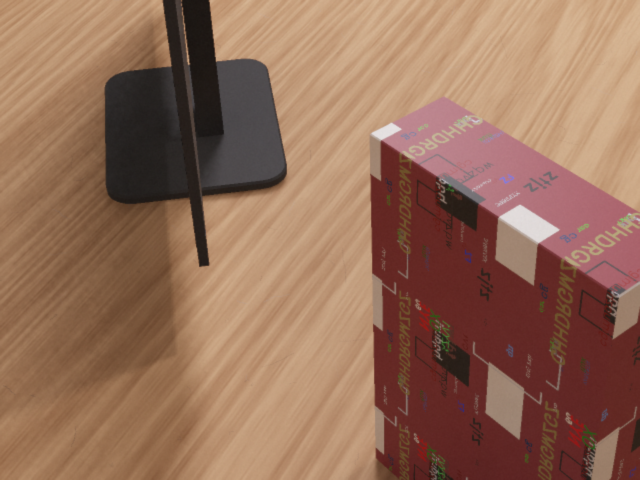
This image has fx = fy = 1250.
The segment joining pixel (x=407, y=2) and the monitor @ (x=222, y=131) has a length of 32.6 cm.
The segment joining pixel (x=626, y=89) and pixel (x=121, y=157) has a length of 51.0 cm.
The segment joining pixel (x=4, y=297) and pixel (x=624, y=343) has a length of 59.8 cm.
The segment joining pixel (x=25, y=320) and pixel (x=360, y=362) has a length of 28.3 cm.
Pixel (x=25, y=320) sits 104.2 cm from the camera.
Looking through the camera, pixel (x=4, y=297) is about 106.5 cm away.
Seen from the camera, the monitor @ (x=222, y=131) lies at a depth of 121.6 cm.
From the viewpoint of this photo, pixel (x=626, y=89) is 126.8 cm away.
